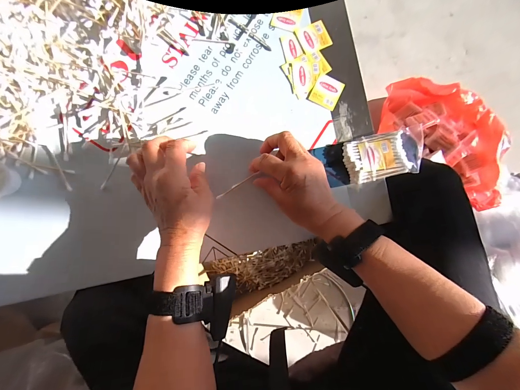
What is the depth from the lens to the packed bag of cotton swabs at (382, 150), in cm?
35.2
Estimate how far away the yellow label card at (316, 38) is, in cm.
36.4
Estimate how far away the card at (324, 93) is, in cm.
36.1
